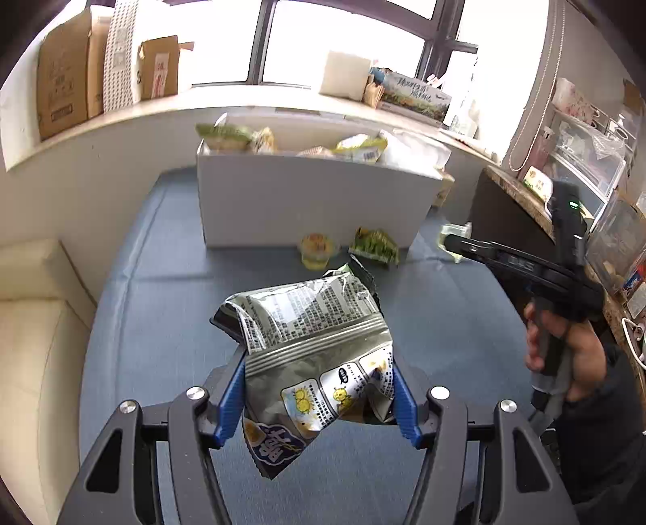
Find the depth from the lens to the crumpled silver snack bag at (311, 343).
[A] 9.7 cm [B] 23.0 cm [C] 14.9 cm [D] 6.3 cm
A
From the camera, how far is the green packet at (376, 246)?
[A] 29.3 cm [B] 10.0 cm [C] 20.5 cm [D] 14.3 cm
A
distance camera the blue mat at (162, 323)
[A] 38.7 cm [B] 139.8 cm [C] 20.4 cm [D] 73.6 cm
C
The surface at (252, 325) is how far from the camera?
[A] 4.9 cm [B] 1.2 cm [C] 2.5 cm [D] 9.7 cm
D
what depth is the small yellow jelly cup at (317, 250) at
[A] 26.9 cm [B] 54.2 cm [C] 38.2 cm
A
